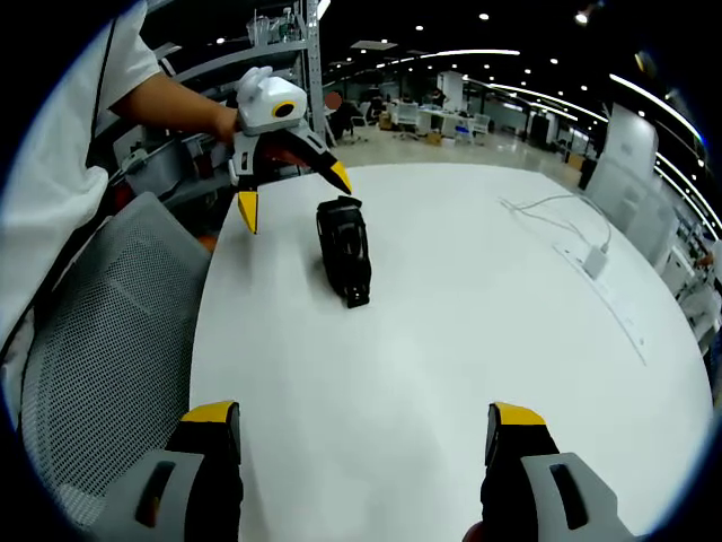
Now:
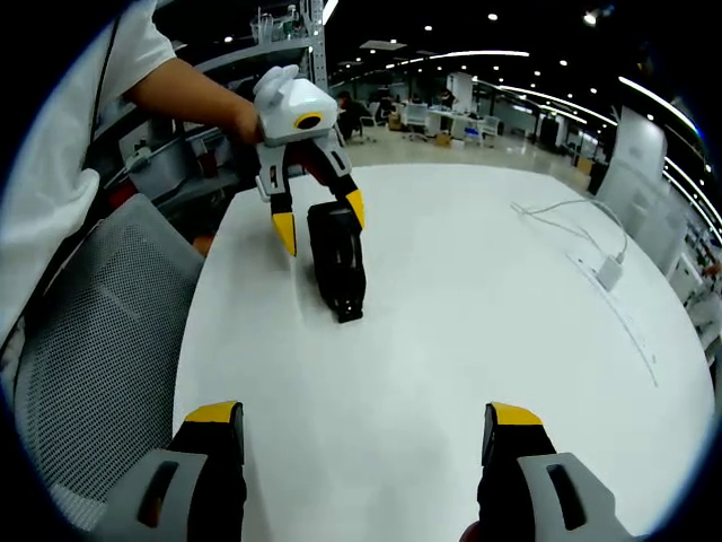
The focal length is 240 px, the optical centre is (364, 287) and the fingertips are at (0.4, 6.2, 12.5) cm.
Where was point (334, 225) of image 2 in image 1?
[343, 220]
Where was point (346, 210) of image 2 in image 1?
[354, 206]
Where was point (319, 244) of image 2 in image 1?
[329, 238]
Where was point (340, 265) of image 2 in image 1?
[349, 256]
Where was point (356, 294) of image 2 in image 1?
[363, 282]
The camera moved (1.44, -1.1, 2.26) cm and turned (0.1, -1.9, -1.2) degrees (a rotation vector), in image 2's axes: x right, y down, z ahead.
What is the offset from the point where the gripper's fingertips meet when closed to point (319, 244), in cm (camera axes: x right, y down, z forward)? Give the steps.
Match in image 1: (329, 238)
Lens distortion: small
With the camera's turn undone = (329, 238) rotated by (-0.1, 1.9, 1.2) degrees = (338, 238)
Parallax in x = 338 − 319 = 19 px
Pixels from centre = 338 − 364 = -26 px
Depth = (focal length × move right − pixels from centre × move ahead) / parallax = (240 × 1.44 − (-26) × 2.26) / 19 = (345.6 − (-58.76)) / 19 = 404.36 / 19 = 21.3 cm
Right of the camera = (x − centre x) × depth / focal length = (319 − 364) × 21.3 / 240 = -4.0 cm
Down from the camera = (y − centre y) × depth / focal length = (244 − 287) × 21.3 / 240 = -3.8 cm
Offset = (right, down, depth) − fingertips = (-4.0, -3.8, 21.3) − (0.4, 6.2, 12.5) = (-4.4, -10.0, 8.8) cm
Would closing now pinch that exact spot? no
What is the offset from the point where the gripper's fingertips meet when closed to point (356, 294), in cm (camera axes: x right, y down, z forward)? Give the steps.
Match in image 1: (363, 282)
Lens distortion: small
With the camera's turn undone = (363, 282) rotated by (-0.1, 1.9, 1.2) degrees = (371, 282)
Parallax in x = 371 − 356 = 15 px
Pixels from centre = 371 − 364 = 7 px
Depth = (focal length × move right − pixels from centre × move ahead) / parallax = (240 × 1.44 − 7 × 2.26) / 15 = (345.6 − 15.82) / 15 = 329.78 / 15 = 22.0 cm
Right of the camera = (x − centre x) × depth / focal length = (356 − 364) × 22.0 / 240 = -0.7 cm
Down from the camera = (y − centre y) × depth / focal length = (294 − 287) × 22.0 / 240 = 0.6 cm
Offset = (right, down, depth) − fingertips = (-0.7, 0.6, 22.0) − (0.4, 6.2, 12.5) = (-1.1, -5.6, 9.5) cm
Would closing now pinch that exact spot? no
